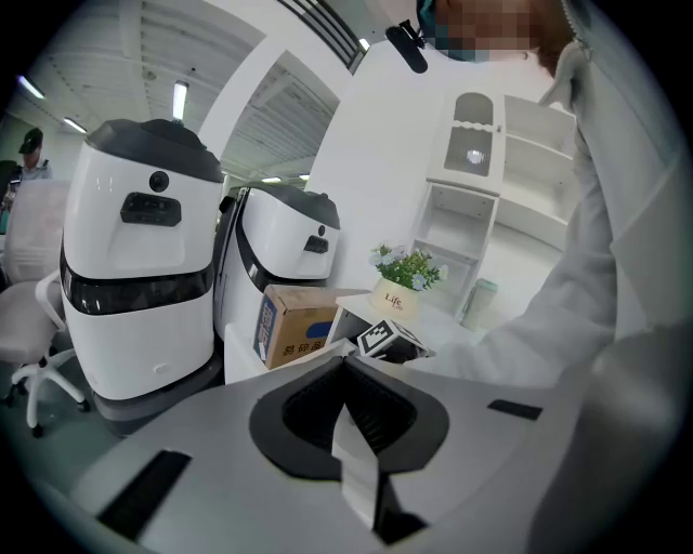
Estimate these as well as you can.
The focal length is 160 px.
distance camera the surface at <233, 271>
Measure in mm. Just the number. 648
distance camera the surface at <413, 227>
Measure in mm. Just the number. 619
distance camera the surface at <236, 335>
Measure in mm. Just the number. 174
